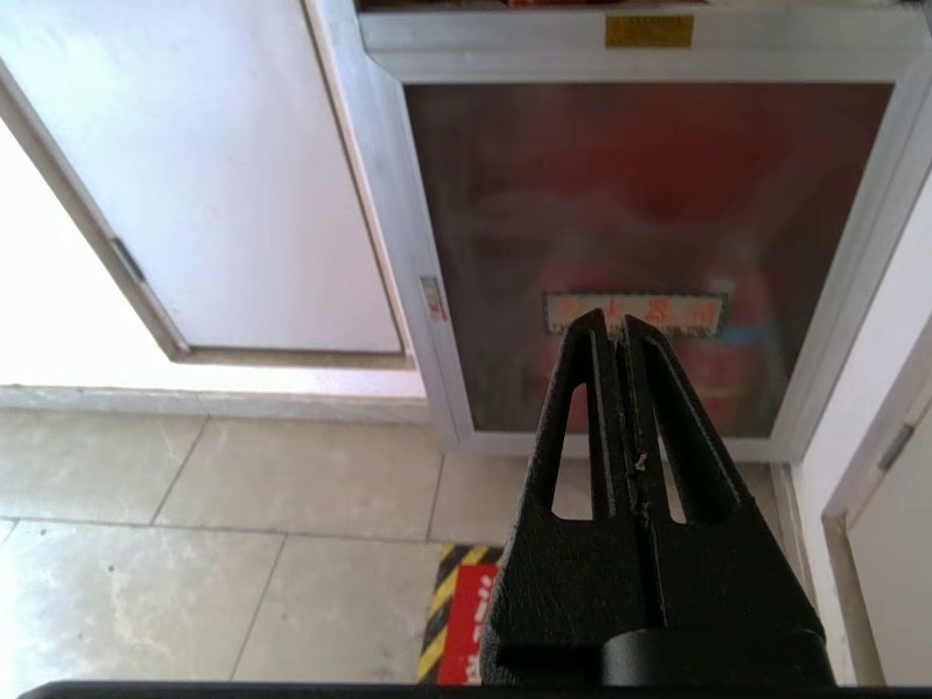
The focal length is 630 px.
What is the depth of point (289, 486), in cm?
136.6
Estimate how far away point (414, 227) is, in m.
0.856
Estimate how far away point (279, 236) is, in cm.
115.1
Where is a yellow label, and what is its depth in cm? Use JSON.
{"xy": [632, 30], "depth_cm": 65.5}
